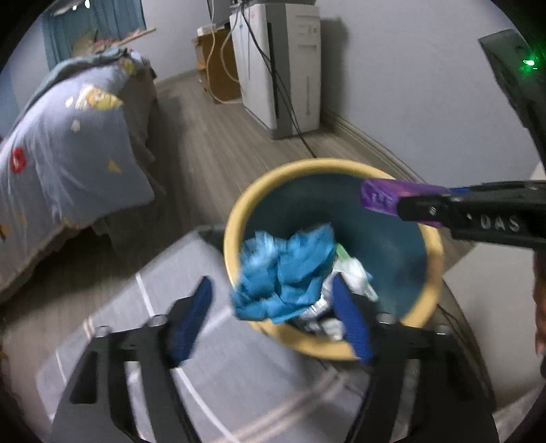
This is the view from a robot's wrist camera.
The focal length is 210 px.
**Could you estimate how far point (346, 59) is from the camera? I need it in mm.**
542 mm

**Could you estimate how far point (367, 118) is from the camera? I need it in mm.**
627 mm

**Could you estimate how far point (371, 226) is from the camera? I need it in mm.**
327 mm

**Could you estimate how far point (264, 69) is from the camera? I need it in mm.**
572 mm

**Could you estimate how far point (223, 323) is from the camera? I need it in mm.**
197 mm

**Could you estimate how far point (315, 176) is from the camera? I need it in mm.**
296 mm

